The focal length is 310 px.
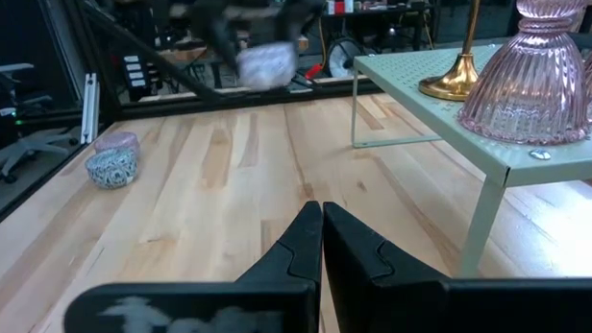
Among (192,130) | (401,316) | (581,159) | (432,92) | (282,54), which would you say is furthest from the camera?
(192,130)

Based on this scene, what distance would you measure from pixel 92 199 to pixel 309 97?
1.560ft

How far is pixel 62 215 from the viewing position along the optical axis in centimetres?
38.6

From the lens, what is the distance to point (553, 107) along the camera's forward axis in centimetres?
16.5

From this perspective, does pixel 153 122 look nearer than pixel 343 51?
Yes

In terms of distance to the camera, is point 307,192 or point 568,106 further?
point 307,192

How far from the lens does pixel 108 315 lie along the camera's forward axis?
3.3cm

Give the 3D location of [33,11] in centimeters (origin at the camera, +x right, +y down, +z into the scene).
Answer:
(-188.4, -110.9, 222.9)

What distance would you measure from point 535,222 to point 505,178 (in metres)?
0.22

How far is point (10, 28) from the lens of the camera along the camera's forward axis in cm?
221.2

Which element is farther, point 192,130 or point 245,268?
point 192,130

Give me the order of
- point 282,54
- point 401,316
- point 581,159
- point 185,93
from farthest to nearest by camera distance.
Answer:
point 185,93
point 282,54
point 581,159
point 401,316

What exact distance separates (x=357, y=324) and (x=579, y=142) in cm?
18.0

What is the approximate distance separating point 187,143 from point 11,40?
8.695ft

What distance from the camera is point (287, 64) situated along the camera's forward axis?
13.30 inches

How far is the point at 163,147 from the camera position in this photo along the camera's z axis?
0.55 m

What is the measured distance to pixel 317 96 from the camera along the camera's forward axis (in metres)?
0.72

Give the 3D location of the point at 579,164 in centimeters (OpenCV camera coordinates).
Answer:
(14.2, -0.1, 15.4)

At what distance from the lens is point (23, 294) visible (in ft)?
0.93

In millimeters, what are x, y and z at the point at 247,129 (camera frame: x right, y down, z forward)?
(-92, -71, 595)

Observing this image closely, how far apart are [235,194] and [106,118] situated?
45.2cm

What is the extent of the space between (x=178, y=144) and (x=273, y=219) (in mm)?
289

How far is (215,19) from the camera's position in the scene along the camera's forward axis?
0.32 metres
